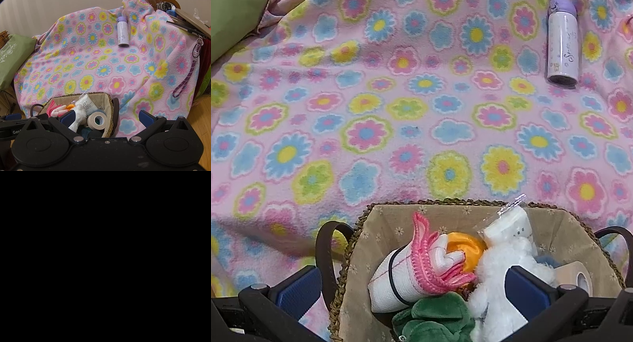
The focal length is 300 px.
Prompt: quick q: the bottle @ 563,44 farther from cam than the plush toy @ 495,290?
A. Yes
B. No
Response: A

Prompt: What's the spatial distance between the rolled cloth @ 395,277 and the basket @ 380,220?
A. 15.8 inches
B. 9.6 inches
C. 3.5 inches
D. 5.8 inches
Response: C

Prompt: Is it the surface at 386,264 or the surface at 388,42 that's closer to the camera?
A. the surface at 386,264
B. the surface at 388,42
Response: A

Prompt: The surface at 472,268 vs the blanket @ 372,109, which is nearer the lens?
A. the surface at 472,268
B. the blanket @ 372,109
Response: A

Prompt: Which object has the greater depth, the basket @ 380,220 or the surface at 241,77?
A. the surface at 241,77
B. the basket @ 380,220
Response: A

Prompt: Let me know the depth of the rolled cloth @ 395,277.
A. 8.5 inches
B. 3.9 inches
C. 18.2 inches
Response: A

